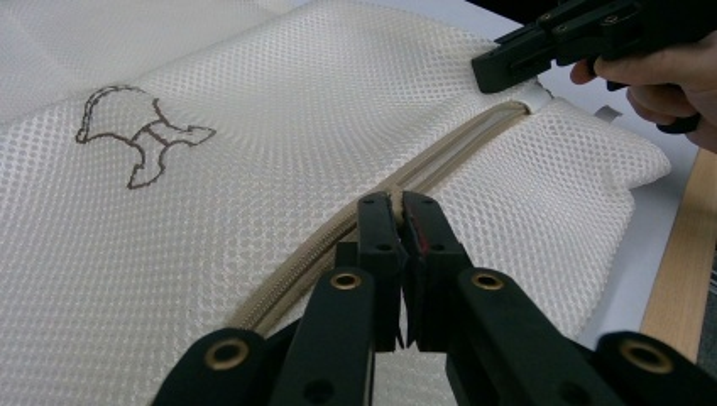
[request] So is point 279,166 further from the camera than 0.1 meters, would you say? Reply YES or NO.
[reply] YES.
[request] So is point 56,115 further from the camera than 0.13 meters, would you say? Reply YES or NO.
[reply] YES.
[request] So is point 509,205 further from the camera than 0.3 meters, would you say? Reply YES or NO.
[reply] NO.
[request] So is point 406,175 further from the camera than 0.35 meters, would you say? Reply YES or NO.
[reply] NO.
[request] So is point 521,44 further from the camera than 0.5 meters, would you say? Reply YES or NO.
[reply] NO.
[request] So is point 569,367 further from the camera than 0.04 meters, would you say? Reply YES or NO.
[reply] YES.
